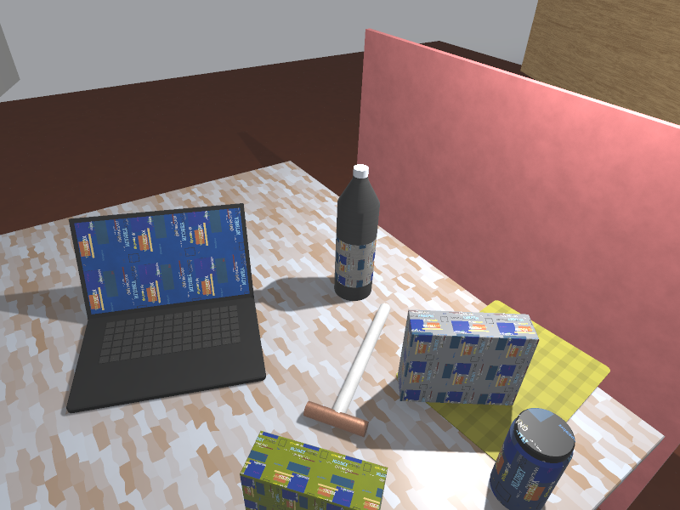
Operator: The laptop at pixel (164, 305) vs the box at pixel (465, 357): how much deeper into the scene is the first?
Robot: 22.9cm
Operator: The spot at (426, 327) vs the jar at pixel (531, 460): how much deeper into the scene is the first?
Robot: 14.1cm
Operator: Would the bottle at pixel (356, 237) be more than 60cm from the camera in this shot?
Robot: Yes
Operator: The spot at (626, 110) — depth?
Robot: 100.7cm
